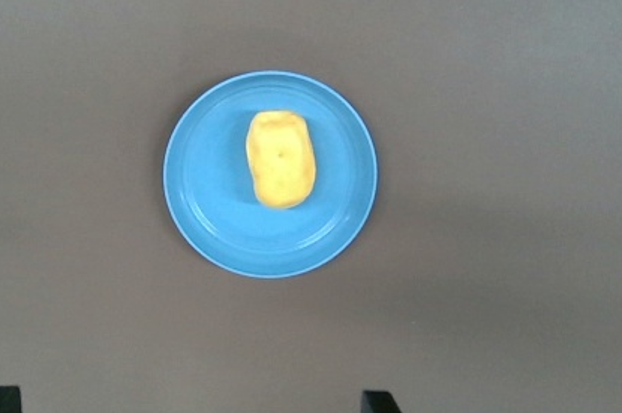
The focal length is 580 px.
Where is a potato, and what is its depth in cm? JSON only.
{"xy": [282, 166], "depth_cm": 50.3}
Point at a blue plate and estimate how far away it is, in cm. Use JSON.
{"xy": [255, 241], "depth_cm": 57.1}
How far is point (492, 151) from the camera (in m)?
0.55
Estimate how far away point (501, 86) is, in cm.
53.3
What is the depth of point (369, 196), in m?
0.54
